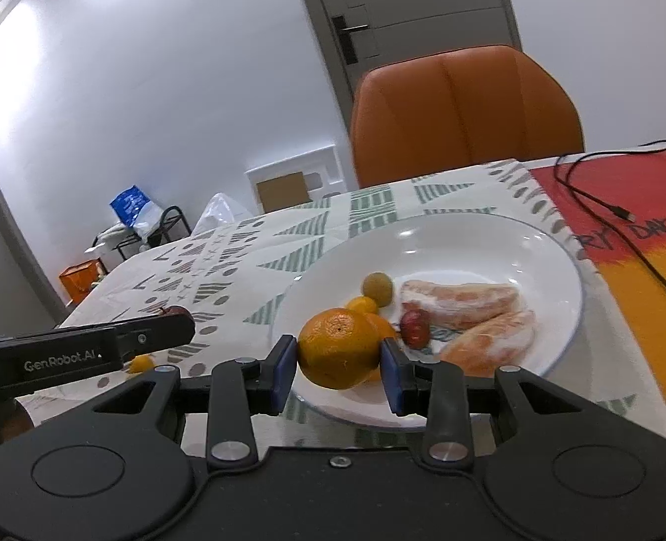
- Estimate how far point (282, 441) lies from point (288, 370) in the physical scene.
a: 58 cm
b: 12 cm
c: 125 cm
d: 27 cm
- b
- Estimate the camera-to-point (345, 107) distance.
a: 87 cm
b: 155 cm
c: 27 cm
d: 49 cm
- b
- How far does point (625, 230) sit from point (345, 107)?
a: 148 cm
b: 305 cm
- a
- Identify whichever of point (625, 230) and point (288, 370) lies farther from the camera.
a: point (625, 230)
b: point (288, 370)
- a
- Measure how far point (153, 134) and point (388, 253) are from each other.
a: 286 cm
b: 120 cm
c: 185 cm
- c
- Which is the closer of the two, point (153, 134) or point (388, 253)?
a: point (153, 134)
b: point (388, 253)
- b
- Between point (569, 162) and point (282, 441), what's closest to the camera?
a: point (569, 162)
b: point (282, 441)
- b
